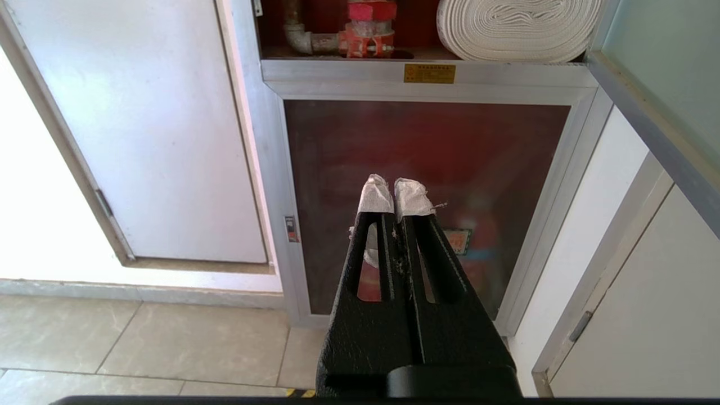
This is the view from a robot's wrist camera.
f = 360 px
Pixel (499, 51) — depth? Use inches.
26.2 in

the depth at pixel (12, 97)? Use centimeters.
96.7 cm

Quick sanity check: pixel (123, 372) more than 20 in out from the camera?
Yes

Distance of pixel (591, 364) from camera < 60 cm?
No

